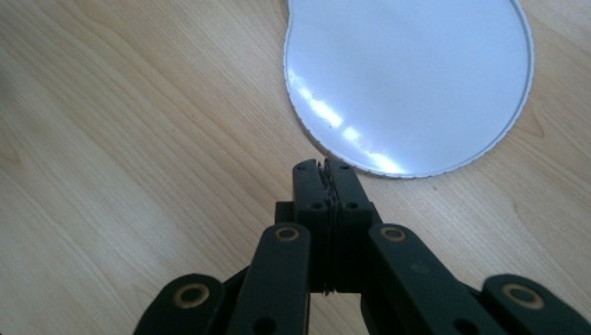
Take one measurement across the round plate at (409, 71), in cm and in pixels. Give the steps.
True size ≈ 16.2 cm
Opposite edges: (289, 88), (528, 88)
Size in pixels = 528 − 289 = 239 px
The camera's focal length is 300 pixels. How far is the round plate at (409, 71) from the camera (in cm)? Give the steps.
Depth = focal length × true size / size in pixels = 300 × 16.2 / 239 = 20.3 cm
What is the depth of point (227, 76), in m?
0.231
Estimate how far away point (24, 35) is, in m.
0.249
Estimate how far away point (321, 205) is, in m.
0.085
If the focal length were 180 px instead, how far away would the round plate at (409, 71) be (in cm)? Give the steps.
Depth = focal length × true size / size in pixels = 180 × 16.2 / 239 = 12.2 cm
